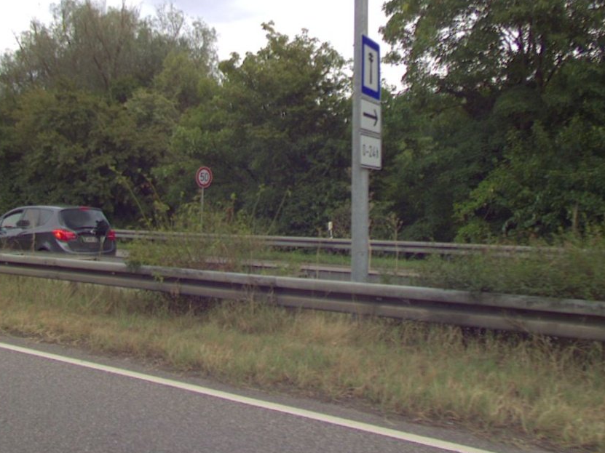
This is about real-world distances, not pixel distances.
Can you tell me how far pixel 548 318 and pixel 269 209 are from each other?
2431 centimetres

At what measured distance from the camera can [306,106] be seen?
102 ft

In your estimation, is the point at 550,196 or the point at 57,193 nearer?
the point at 550,196

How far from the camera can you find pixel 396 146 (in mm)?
31515

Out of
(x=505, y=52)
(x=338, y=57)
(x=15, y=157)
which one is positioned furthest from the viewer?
(x=15, y=157)

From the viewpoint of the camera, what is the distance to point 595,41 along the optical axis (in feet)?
77.1

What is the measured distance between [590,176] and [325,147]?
9.64 m

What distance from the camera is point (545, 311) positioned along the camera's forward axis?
5917 mm

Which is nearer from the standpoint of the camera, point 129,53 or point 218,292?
point 218,292

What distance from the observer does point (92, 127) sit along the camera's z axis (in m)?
37.8

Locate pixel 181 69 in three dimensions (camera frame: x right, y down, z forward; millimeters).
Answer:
(-8863, -11174, 52028)

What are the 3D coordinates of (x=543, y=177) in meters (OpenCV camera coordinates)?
(7.81, -1.57, 24.55)

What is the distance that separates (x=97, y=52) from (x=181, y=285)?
47443 millimetres

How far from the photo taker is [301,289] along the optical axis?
23.8 feet

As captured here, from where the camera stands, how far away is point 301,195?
28359mm

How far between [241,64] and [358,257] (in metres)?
27.3

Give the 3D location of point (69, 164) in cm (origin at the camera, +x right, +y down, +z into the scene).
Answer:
(-1195, -308, 3613)

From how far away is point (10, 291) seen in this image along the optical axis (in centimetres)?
1061

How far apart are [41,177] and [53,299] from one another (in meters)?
32.4

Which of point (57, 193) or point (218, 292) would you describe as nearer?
point (218, 292)

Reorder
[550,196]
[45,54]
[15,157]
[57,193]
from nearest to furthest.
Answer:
[550,196]
[57,193]
[15,157]
[45,54]

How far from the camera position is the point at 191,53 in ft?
181

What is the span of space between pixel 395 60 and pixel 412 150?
4480 millimetres
